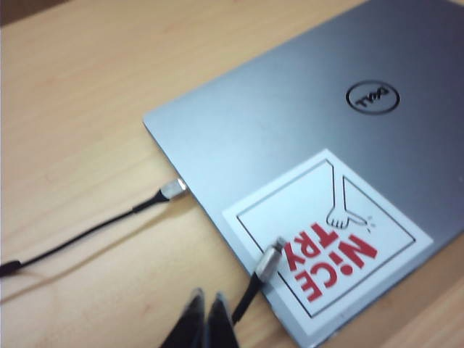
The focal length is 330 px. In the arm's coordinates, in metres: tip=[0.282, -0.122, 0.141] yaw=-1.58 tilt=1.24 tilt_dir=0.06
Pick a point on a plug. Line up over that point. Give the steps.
Plug: pixel (172, 190)
Going straight down, the gripper lands: below the image
Error right in the image ≈ -0.059 m
Error up in the image ≈ 0.120 m
Image right, in the arm's axes = (cos(yaw), sin(yaw)) = (cos(-1.58), sin(-1.58)) = (-0.009, -1.000)
Image up, in the arm's axes = (-sin(yaw), cos(yaw)) = (1.000, -0.009)
Move = error right × image right + error up × image up = -0.059 × (-0.009, -1.000) + 0.120 × (1.000, -0.009) = (0.121, 0.058) m
New position = tip + move = (0.282, -0.122) + (0.121, 0.058) = (0.403, -0.064) m
Distance to move = √(0.121² + 0.058²) = 0.134 m
Lined up before moving (within 0.02 m)? 0.134 ≥ 0.02, so no
